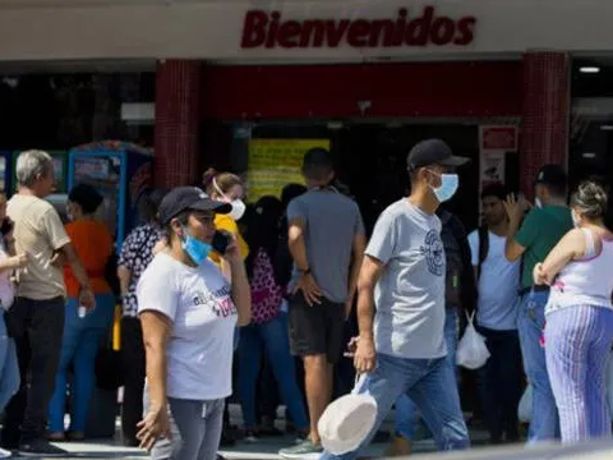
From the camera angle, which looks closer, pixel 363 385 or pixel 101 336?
pixel 363 385

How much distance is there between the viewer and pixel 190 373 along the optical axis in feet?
34.6

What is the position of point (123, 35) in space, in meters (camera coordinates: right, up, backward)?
(-1.62, 1.72, -21.82)

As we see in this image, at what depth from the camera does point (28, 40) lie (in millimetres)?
22362

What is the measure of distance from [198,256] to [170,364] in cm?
50

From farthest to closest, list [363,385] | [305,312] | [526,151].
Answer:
[526,151] > [305,312] > [363,385]

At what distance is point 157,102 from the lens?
2178cm

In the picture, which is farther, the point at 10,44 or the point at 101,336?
the point at 10,44

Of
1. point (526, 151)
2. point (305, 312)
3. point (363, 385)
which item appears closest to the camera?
point (363, 385)

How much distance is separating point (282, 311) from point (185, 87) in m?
4.21

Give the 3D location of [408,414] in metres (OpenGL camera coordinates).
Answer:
(0.65, -1.18, -15.78)

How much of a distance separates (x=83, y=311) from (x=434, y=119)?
15.9 ft

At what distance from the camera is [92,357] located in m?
17.6

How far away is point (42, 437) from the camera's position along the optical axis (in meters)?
16.4

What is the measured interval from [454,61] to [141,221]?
3.61 meters

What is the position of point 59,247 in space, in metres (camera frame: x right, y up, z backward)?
(-1.57, -0.11, -15.69)

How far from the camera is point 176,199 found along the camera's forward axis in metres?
10.9

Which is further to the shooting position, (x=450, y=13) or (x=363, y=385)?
(x=450, y=13)

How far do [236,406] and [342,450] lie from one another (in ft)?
25.7

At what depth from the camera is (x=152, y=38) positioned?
2166 centimetres

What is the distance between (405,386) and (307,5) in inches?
346

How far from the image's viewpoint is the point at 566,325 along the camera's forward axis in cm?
1338

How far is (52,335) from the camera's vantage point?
16017mm
